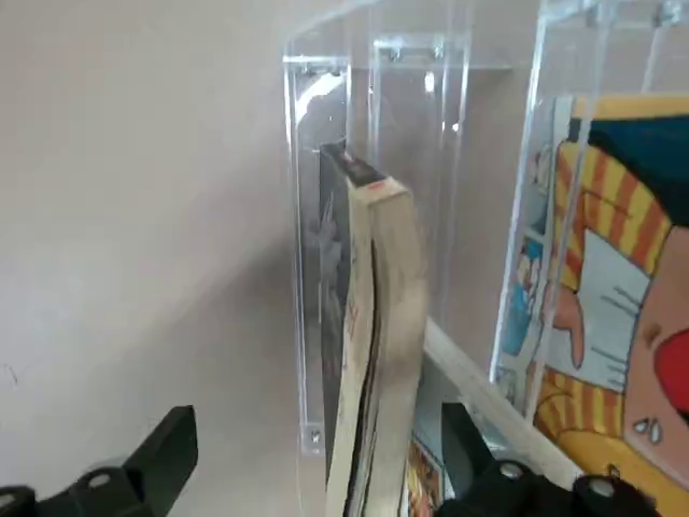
### Give the along-axis distance from the fingertip plane to the long three-layer storage rack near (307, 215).
(A) 12.3 inches (B) 21.5 inches (C) 7.0 inches (D) 4.0 inches
C

### How far would the fingers have to move in a straight line to touch the brightly coloured book?
(A) 2.2 inches (B) 7.8 inches (C) 1.2 inches (D) 4.2 inches
D

### In order to align with the long three-layer storage rack, should the arm translate left or right?
(A) right (B) left
B

### Please tell me how far I should go up or down in the end effector's frame to center on the long three-layer storage rack.
(A) up by 2.7 inches (B) down by 2.7 inches
A

